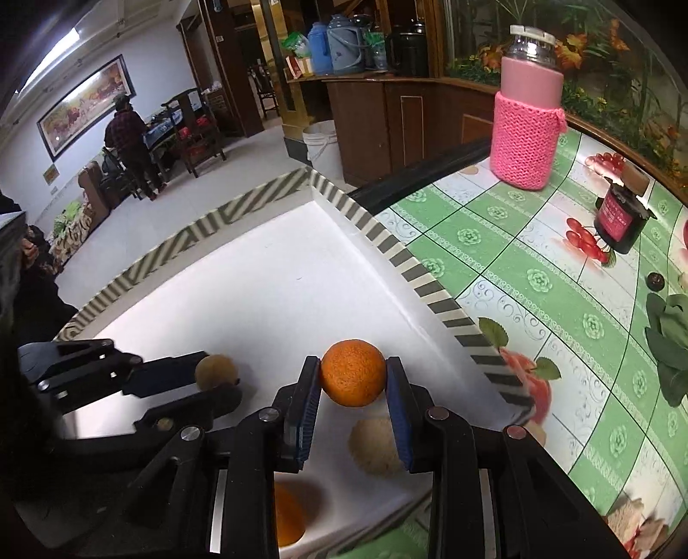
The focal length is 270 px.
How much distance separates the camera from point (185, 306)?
177 millimetres

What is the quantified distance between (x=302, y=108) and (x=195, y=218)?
1.18 metres

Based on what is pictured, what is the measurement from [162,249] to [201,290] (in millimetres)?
48

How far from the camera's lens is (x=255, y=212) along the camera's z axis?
7.86 inches

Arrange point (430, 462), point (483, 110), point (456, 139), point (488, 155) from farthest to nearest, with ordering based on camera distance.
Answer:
point (456, 139) > point (483, 110) > point (488, 155) > point (430, 462)

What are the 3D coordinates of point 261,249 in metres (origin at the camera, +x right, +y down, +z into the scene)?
(-0.070, -0.037, 0.198)

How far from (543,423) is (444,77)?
1.31m

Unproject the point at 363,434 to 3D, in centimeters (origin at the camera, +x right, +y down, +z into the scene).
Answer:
(0.6, 6.3, 10.9)

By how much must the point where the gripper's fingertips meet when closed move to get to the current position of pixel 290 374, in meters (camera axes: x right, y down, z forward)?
(-0.035, 0.008, 0.015)

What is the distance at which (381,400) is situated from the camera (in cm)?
13.1

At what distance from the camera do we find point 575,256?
6.81 inches

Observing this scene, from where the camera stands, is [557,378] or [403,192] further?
[403,192]

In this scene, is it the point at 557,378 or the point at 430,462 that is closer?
the point at 430,462

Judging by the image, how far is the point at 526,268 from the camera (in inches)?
6.84

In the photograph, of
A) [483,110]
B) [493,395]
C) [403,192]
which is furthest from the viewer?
[483,110]

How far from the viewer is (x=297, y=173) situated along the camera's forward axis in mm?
194

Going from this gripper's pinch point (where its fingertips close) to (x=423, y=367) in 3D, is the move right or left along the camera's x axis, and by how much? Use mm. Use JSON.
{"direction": "right", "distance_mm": 39}

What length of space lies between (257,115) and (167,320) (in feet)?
12.49

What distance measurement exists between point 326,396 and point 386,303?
6.7 cm

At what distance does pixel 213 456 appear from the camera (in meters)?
0.06

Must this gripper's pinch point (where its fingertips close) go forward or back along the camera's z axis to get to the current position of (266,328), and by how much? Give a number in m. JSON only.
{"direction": "forward", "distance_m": 0.033}

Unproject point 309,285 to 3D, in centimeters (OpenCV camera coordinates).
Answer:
(-2.7, -0.7, 17.6)

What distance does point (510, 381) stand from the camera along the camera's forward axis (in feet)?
0.33

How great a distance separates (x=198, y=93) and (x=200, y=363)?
354.5cm

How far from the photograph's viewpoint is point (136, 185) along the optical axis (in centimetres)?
236.5

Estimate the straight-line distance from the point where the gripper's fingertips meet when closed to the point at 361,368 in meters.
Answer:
0.02

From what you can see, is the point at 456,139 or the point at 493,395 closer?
the point at 493,395
